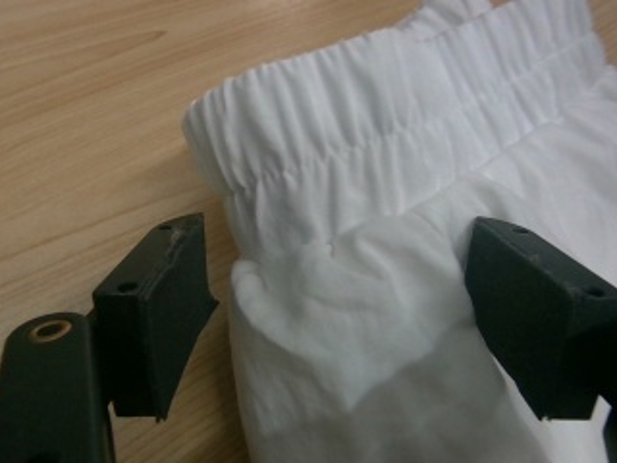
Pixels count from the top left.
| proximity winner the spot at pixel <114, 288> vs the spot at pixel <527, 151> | The spot at pixel <114, 288>. |
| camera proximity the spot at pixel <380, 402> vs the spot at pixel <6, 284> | The spot at pixel <380, 402>. |
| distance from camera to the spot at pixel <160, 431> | 107 millimetres. |
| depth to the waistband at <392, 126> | 103 millimetres. |
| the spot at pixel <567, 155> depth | 131 millimetres. |
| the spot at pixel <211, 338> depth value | 105 millimetres. |
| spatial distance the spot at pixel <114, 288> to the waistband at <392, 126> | 72 millimetres. |
